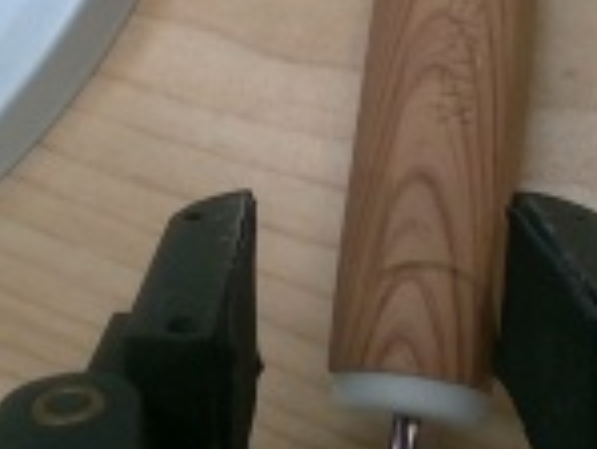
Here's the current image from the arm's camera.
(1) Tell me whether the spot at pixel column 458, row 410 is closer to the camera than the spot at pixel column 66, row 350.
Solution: yes
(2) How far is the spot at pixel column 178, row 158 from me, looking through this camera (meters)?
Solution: 0.150 metres
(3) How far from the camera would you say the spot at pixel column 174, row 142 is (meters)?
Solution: 0.151 metres
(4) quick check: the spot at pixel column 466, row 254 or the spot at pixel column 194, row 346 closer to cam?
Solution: the spot at pixel column 194, row 346
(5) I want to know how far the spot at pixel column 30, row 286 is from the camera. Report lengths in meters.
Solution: 0.153 metres
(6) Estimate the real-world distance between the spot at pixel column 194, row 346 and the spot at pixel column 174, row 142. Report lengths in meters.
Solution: 0.083 metres
